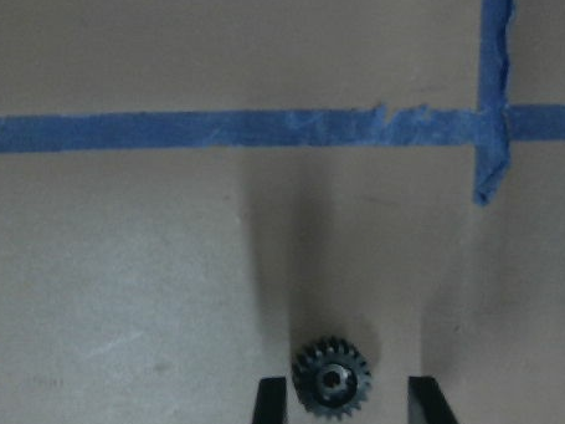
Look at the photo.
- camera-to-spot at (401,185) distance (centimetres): 16.2
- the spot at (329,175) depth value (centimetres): 16.2
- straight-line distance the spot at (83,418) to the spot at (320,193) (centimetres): 9.9
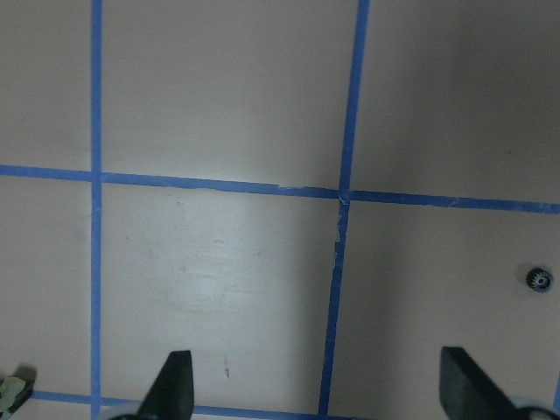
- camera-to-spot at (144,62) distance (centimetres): 37.4
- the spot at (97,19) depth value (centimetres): 36.9
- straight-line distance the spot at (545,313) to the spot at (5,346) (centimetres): 55.6
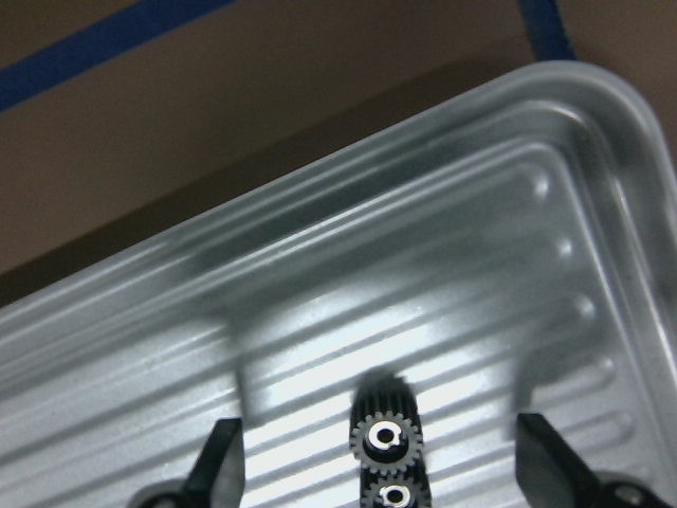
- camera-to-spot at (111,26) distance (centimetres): 13.4
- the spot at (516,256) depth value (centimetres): 14.1
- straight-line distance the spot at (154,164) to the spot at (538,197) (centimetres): 10.9
